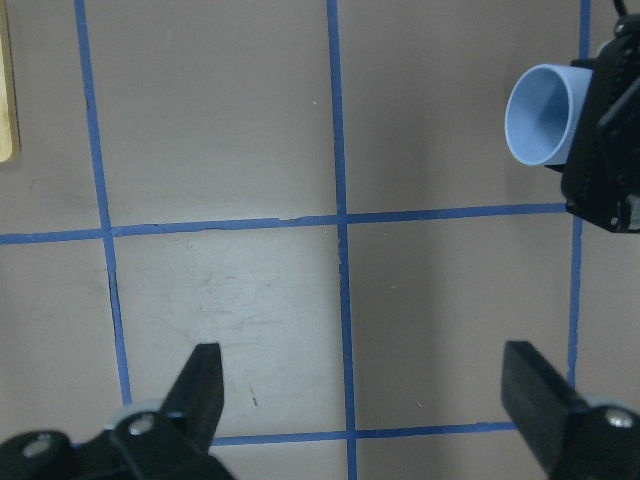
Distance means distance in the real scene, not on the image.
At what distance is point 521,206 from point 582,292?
4.56 inches

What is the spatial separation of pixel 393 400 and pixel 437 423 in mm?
57

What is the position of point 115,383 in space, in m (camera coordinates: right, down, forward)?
(-0.233, 0.159, 0.510)

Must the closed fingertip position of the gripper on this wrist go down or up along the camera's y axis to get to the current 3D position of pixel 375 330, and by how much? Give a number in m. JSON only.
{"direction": "down", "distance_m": 0.060}

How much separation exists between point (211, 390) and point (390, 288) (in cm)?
37.6

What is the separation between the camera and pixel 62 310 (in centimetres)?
49.7

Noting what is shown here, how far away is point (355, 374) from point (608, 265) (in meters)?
0.292

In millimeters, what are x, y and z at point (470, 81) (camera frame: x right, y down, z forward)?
(140, -155, 461)

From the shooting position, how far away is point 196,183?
18.77 inches

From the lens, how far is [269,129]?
0.468 m

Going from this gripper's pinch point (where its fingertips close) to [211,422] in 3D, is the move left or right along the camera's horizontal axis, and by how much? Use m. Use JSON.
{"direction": "left", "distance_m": 0.044}

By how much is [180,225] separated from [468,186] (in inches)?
11.74

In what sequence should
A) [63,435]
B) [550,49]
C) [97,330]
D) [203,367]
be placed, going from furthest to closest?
[97,330], [550,49], [203,367], [63,435]

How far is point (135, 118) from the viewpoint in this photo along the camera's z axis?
46.6cm

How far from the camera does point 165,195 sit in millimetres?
478

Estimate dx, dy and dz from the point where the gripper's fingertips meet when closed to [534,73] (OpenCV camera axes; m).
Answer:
(0.144, -0.163, 0.193)

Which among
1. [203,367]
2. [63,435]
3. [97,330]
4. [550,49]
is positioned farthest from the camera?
[97,330]

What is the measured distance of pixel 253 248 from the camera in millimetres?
487

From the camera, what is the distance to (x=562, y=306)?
498 mm

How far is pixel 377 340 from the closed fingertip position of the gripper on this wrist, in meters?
0.354

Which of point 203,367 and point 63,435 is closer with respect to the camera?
point 63,435

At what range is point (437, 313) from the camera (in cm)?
49.9

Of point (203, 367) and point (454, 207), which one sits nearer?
point (203, 367)

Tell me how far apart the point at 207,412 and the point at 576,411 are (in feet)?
0.303

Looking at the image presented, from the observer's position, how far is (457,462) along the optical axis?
0.526 m

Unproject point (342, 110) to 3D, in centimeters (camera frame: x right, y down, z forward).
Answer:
(1.4, -12.7, 46.6)

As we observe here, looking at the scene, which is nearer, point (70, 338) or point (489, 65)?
point (489, 65)
